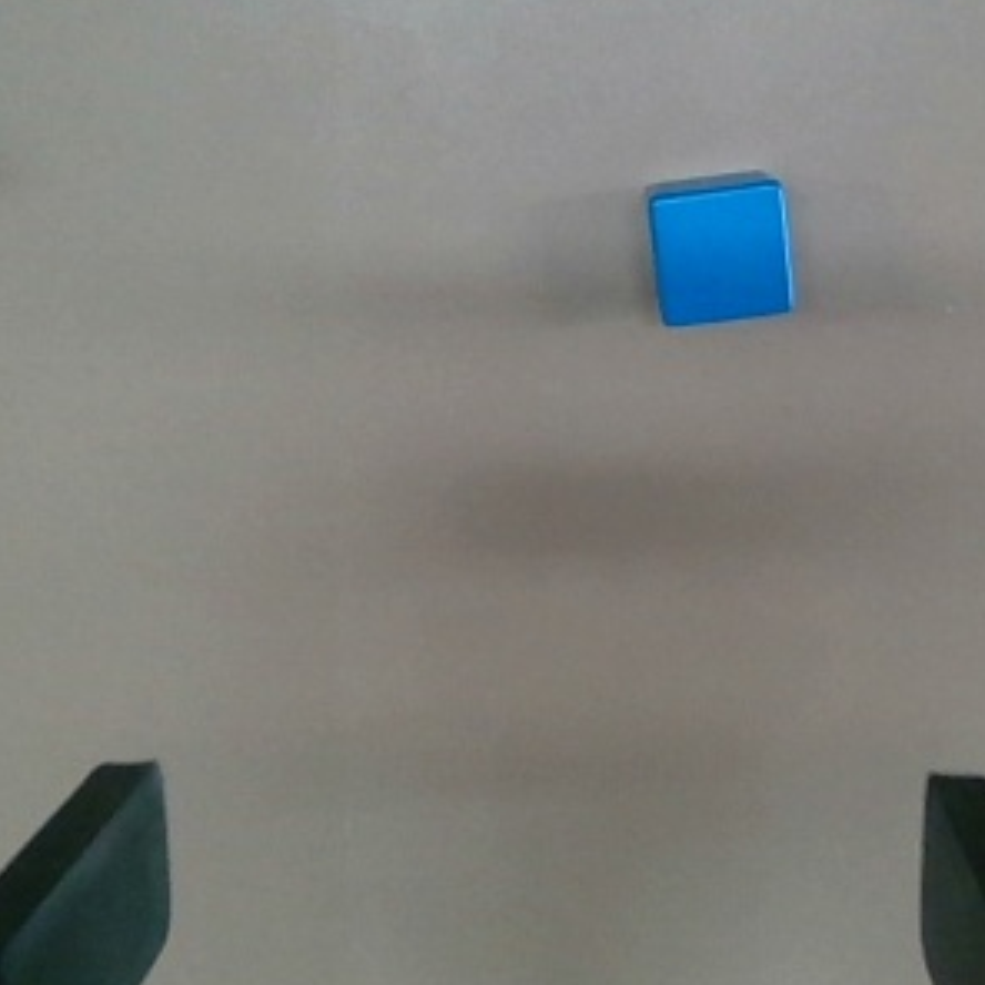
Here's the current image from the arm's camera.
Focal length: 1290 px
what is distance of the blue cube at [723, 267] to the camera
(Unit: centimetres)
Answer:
47.8 cm
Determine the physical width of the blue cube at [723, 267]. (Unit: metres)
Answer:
0.050 m
